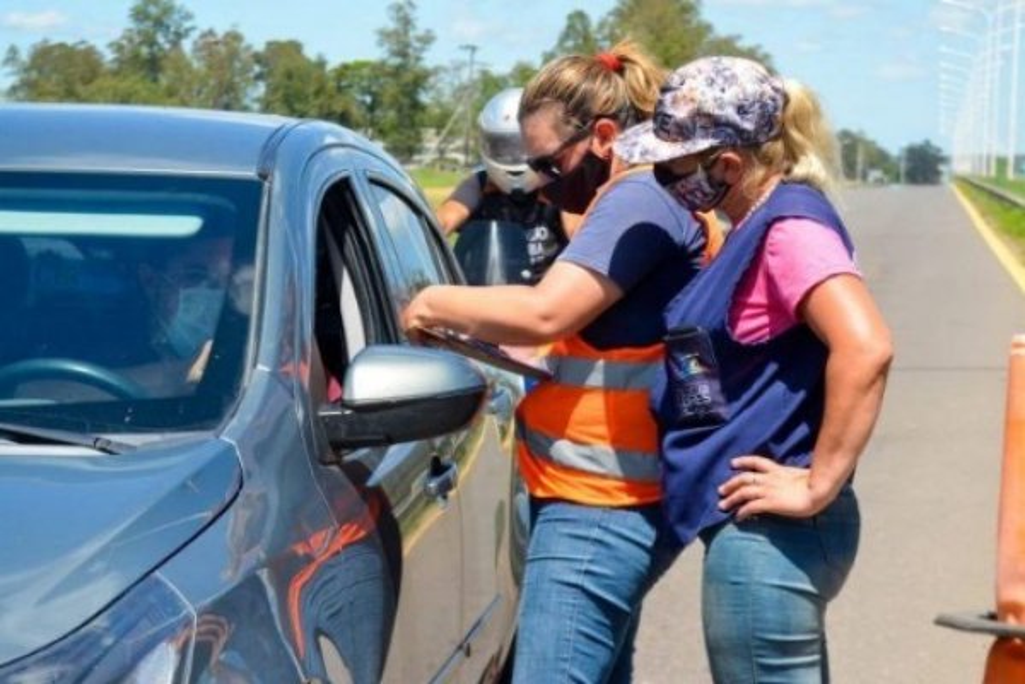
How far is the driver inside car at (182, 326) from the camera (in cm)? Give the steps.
Opposite edges: (187, 241), (179, 394)
Physical size ≈ 28.6 cm
Size in the image = √((187 - 179)² + (394 - 241)²) = 153 px
Focal length ≈ 1830 px
Depth = focal length × physical size / size in the image = 1830 × 28.6 / 153 = 342.1 cm
